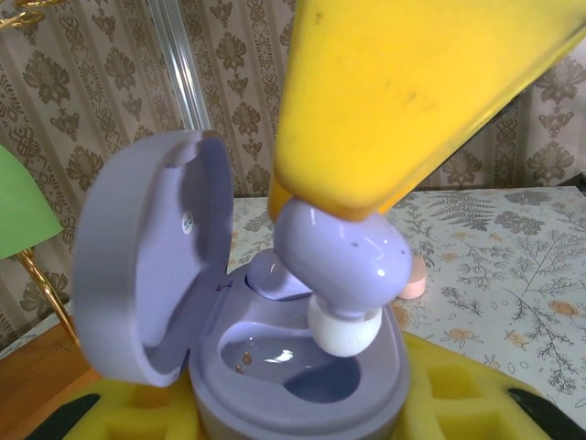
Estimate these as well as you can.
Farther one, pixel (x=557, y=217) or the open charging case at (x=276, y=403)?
Pixel (x=557, y=217) lies farther out.
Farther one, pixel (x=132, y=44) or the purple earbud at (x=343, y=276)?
Pixel (x=132, y=44) lies farther out.
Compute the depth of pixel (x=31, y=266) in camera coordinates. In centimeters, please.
I'd estimate 36.2 centimeters.
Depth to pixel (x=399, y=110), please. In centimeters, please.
The camera is 4.3 centimeters from pixel (x=399, y=110).
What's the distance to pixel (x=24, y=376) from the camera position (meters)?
0.356 meters or so.
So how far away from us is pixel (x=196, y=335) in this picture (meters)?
Maybe 0.067 meters.
